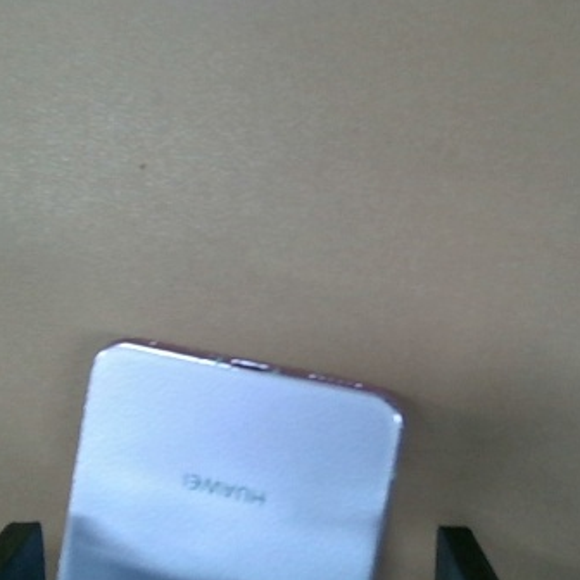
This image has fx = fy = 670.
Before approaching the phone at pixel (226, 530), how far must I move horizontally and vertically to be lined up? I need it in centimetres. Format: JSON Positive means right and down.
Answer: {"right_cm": -0.4, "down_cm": -0.6}
